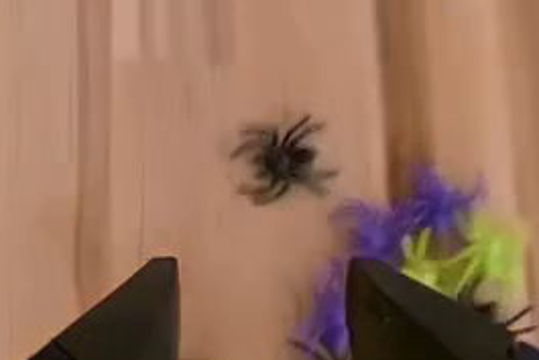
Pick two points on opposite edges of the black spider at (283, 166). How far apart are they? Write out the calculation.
Actual size: about 2.1 cm
Edges: (276, 126), (288, 190)
Apparent size = sqrt((288 - 276)^2 + (190 - 126)^2) = 65 px
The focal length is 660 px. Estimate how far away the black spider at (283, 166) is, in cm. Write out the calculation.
Depth = focal length * actual size / apparent size = 660 * 2.1 / 65 = 21.3 cm
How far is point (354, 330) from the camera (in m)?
0.100
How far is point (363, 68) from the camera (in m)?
0.220
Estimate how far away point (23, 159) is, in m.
0.203
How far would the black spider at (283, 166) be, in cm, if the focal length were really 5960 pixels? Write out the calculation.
Depth = focal length * actual size / apparent size = 5960 * 2.1 / 65 = 192.6 cm
